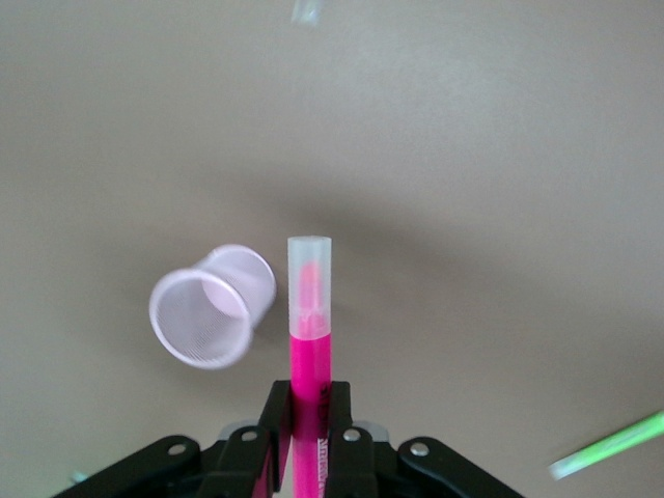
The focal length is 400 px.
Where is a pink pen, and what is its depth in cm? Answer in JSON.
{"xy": [309, 253], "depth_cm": 14.1}
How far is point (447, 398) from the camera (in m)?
0.45
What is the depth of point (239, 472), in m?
0.10
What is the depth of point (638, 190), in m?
0.36
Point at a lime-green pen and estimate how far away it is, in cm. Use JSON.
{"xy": [646, 430], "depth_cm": 41.5}
